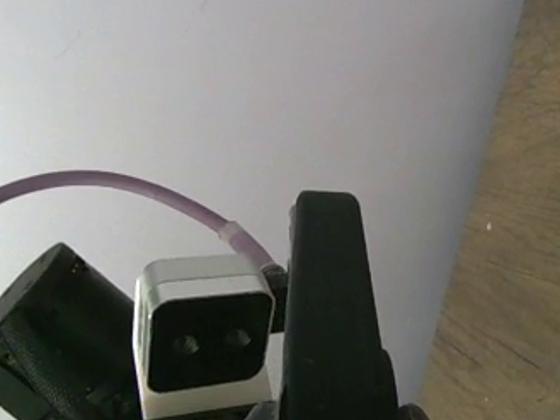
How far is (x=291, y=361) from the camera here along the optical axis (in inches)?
3.54

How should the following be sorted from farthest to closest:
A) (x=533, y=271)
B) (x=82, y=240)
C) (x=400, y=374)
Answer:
1. (x=400, y=374)
2. (x=82, y=240)
3. (x=533, y=271)

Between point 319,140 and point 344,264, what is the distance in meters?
0.584

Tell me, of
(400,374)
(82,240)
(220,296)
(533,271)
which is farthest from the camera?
(400,374)

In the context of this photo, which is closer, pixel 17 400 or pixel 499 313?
pixel 17 400

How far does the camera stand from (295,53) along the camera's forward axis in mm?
672

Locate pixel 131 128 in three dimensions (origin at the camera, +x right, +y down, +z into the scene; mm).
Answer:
(-144, -80, 661)

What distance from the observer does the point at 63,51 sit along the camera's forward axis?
0.631 m

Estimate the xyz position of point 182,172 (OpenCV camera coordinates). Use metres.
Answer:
(-0.096, -0.038, 0.674)

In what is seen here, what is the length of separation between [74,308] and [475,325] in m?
0.396

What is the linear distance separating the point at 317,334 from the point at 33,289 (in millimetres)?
222

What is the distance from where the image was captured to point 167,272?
22.6 cm

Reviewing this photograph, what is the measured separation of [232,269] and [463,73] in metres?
0.539

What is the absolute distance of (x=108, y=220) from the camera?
0.659 m

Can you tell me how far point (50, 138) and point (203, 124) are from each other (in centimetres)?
14.4

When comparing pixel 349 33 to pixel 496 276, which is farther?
pixel 349 33

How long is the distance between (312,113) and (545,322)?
31.9cm

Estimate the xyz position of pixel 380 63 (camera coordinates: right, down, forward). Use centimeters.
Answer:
(10.5, -15.2, 68.5)

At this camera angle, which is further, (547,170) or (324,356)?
(547,170)

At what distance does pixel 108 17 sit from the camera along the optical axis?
2.106ft

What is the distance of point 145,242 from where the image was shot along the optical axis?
66.7 cm

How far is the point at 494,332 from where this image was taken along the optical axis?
55.0 centimetres

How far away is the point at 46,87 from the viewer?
2.076 ft
